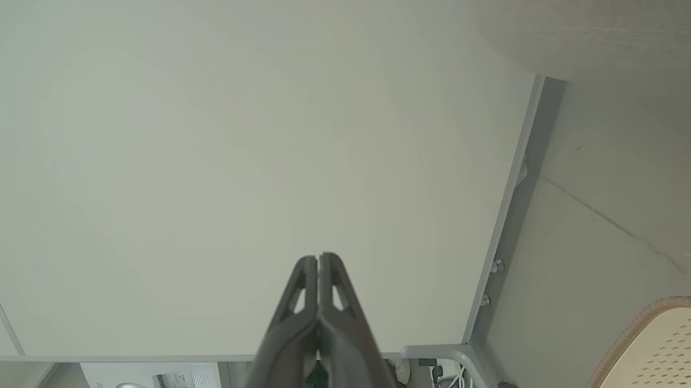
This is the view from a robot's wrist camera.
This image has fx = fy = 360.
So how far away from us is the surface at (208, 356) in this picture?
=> It's roughly 35 in from the lens.
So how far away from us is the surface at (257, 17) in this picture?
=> It's roughly 25 in from the lens.
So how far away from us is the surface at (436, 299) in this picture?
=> It's roughly 36 in from the lens.
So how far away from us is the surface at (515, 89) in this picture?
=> It's roughly 29 in from the lens.
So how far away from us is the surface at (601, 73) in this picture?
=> It's roughly 10 in from the lens.
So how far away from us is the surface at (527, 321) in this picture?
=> It's roughly 33 in from the lens.
